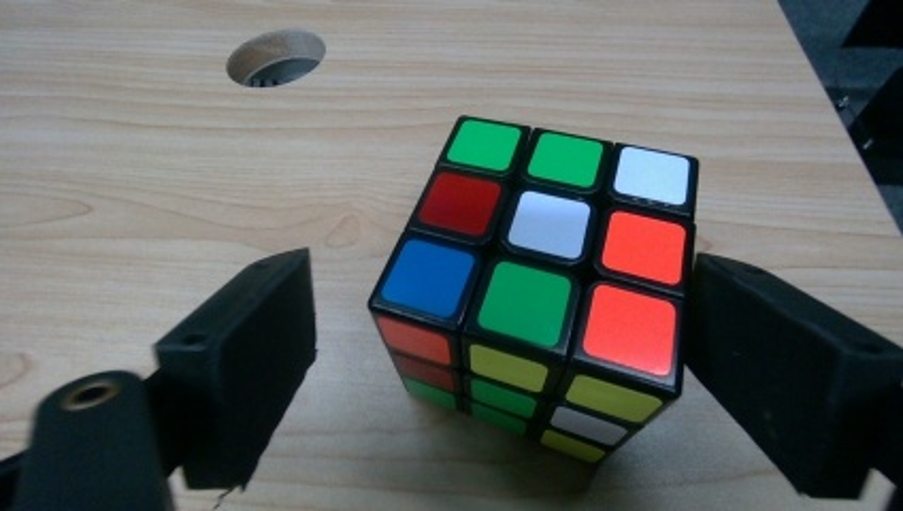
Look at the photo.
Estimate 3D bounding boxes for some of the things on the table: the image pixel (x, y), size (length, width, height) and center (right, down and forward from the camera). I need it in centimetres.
rubik's cube: [535, 284]; [5.9, 5.6, 5.3]; [2.1, 1.0, 11.7] cm

